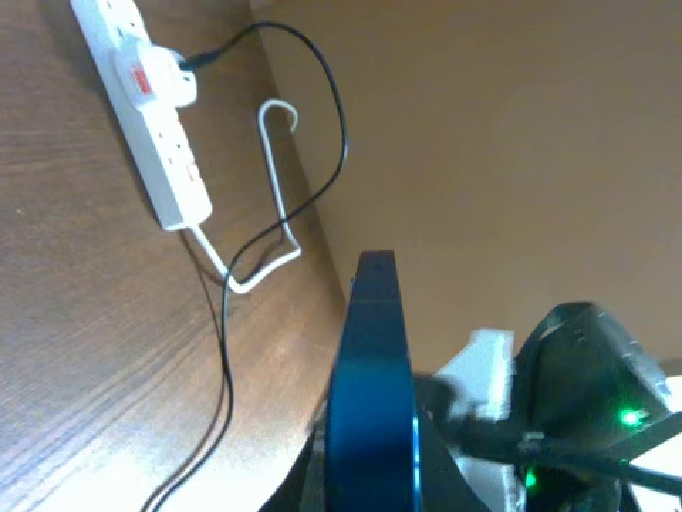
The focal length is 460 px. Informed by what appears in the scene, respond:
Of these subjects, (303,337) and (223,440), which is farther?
(303,337)

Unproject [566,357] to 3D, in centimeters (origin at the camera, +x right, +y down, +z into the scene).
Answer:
(10.7, 4.8, 21.1)

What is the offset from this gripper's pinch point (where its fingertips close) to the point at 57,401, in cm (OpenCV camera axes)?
(-17.6, 5.3, 19.4)

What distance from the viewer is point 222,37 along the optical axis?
2.102ft

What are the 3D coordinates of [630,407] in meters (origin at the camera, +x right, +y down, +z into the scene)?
(0.123, 0.064, 0.184)

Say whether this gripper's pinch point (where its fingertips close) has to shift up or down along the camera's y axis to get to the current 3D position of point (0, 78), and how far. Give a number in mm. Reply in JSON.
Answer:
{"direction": "up", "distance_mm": 145}

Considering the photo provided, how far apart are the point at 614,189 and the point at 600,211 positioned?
0.041 metres

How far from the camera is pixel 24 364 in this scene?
0.276m

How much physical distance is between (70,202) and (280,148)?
0.455 metres

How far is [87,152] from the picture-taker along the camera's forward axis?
1.181ft

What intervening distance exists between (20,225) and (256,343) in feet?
0.922

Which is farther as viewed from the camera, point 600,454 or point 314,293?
point 314,293

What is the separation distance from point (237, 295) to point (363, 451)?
465 mm

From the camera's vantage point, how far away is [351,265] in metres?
0.871

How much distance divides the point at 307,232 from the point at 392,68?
0.303 metres

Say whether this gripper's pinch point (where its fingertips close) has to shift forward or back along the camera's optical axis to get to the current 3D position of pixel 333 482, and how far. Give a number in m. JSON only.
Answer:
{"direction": "back", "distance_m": 0.029}

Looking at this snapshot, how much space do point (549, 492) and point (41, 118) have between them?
38.7cm

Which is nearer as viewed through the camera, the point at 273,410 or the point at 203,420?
the point at 203,420

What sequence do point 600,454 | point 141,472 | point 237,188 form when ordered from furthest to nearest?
1. point 237,188
2. point 141,472
3. point 600,454

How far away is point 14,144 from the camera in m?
0.305

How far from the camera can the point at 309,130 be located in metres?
0.830

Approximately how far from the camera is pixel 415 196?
803 millimetres

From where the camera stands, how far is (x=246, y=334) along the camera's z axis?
0.515 m

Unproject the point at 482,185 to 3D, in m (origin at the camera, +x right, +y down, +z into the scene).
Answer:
(0.242, -0.120, 0.771)

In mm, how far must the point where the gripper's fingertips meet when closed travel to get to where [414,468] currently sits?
30

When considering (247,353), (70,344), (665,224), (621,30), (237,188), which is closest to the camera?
(70,344)

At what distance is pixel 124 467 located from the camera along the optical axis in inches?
12.64
